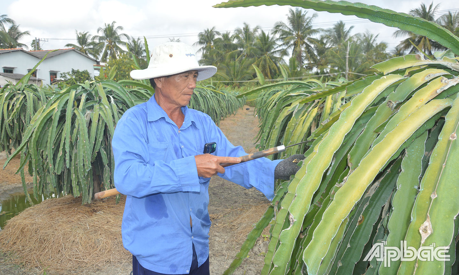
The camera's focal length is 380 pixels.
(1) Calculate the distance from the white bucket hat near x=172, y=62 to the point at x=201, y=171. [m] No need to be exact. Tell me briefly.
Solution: 0.5 m
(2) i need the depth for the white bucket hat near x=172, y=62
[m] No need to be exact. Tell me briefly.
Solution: About 1.5 m from the camera.
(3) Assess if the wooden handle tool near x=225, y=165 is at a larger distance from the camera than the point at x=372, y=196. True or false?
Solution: true
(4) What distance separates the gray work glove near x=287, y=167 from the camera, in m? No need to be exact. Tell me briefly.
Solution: Somewhere near 1.4 m.
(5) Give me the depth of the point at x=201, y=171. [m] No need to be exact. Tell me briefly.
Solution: Around 1.3 m.
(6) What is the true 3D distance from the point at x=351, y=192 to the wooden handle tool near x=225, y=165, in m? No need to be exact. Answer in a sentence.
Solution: I'd say 0.6 m.
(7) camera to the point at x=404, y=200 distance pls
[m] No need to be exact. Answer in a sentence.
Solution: I'd estimate 0.8 m.
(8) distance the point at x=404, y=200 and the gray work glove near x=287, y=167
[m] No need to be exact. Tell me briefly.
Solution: Somewhere around 0.6 m.
